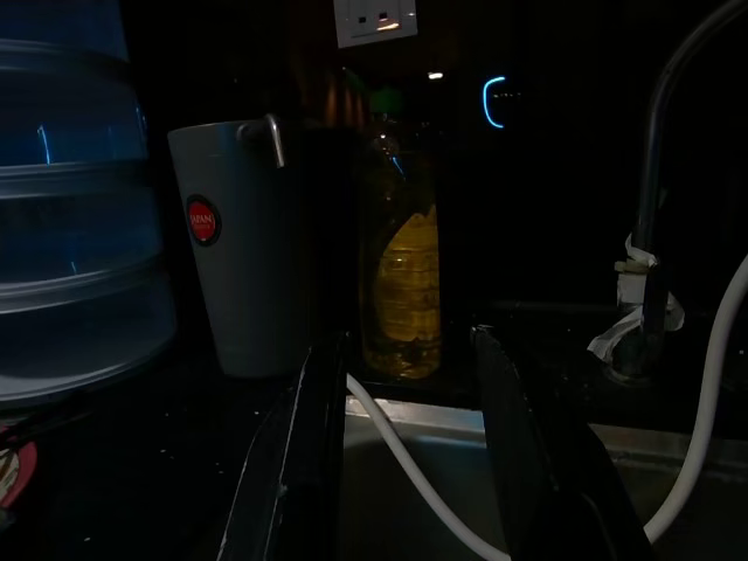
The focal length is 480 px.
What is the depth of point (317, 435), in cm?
7.2
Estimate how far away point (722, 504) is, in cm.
34.4
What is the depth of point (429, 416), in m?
0.427
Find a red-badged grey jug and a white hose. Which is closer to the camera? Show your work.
Red-badged grey jug: pixel (240, 184), depth ≈ 42.3 cm
White hose: pixel (673, 499), depth ≈ 34.5 cm
Comparison: 34.5 < 42.3
Answer: white hose
